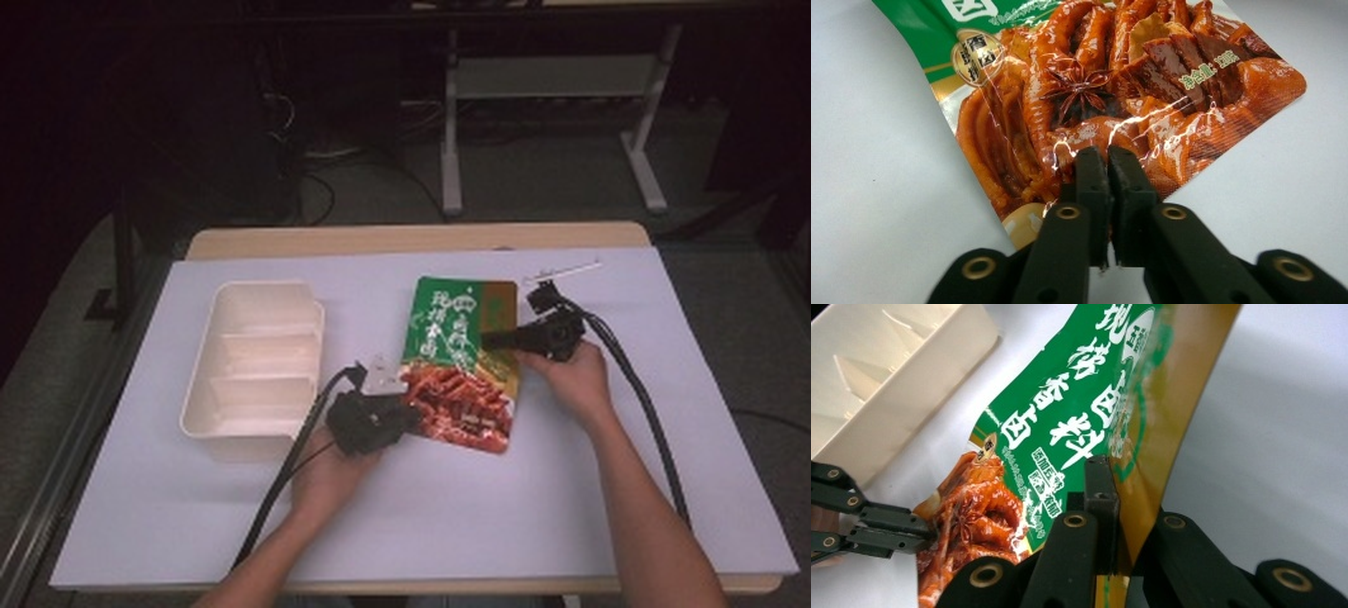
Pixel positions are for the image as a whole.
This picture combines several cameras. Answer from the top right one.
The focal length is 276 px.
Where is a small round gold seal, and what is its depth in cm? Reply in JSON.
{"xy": [977, 56], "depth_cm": 12.3}
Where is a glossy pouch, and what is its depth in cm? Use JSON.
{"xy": [1140, 95], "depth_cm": 12.2}
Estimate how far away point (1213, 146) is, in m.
0.122
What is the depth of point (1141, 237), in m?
0.075
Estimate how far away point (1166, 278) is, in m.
0.062
